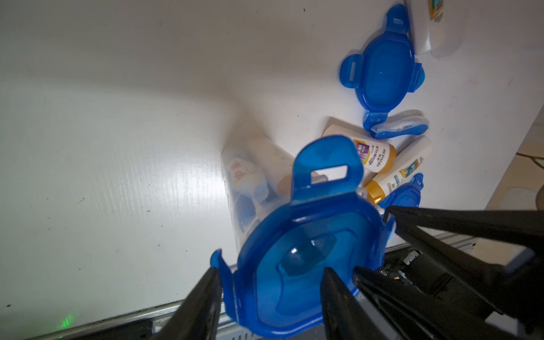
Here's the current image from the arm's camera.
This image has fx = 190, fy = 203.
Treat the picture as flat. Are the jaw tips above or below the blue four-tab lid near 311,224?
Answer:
below
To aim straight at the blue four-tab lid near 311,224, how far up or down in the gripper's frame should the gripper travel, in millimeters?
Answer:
up: 24 millimeters
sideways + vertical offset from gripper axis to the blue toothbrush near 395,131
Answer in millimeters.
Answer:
right: 171 millimeters, up: 15 millimeters
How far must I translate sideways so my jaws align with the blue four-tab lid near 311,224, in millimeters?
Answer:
right: 20 millimeters
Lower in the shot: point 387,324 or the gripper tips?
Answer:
point 387,324
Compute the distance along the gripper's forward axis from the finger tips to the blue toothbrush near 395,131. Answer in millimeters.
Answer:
191 millimeters
